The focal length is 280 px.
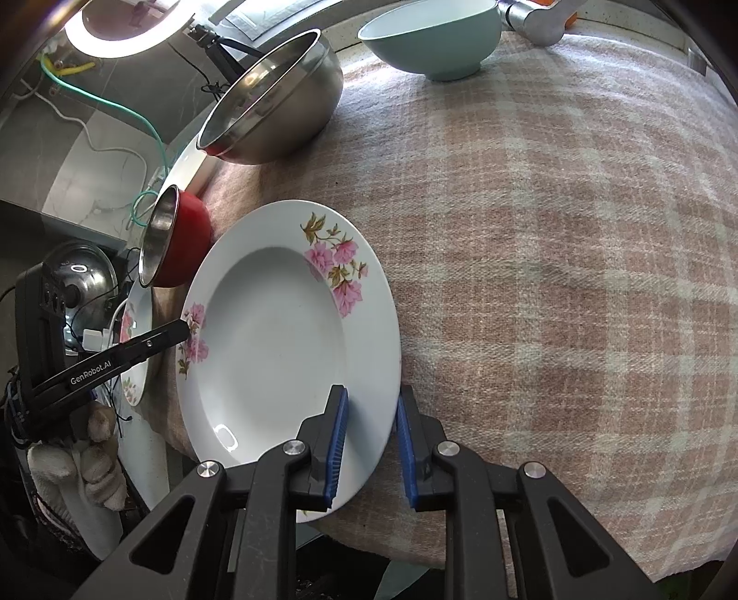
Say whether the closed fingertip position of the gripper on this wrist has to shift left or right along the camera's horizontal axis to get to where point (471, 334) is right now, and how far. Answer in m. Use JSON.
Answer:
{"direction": "right", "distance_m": 0.046}

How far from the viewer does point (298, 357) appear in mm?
166

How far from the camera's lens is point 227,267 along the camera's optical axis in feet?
0.63

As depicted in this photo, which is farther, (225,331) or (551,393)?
(225,331)

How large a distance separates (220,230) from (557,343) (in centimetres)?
29.4

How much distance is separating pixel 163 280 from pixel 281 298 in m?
0.15

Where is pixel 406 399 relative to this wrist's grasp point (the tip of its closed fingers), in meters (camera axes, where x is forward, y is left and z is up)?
(-0.020, -0.013, 0.005)

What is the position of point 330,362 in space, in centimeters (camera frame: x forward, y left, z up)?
(15.3, 2.2, -2.3)

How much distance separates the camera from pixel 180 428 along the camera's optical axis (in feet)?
0.81

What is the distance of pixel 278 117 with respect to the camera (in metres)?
0.15

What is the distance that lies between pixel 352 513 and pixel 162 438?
368 millimetres

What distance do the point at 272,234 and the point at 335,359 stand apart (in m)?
0.09

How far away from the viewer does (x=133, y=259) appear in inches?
20.46

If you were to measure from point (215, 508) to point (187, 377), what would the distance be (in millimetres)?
186

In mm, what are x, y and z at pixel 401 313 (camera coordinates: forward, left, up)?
(148, -16, 4)

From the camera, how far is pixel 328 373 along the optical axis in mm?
153

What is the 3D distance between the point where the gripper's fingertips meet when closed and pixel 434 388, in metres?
0.03

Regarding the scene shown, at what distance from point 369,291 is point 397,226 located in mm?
54

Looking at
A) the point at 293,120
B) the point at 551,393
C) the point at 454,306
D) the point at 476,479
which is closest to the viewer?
the point at 476,479

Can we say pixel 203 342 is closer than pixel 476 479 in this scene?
No

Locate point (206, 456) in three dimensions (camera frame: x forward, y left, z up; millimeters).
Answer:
(174, 126, -104)

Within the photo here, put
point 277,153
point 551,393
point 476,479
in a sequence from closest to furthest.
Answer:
1. point 476,479
2. point 551,393
3. point 277,153

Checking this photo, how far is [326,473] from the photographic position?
0.07 m

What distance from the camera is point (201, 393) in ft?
0.64

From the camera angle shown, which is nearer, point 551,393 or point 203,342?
point 551,393

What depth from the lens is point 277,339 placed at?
17.7 centimetres

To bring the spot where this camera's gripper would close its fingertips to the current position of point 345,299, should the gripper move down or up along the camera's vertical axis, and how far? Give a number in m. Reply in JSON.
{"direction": "up", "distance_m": 0.046}
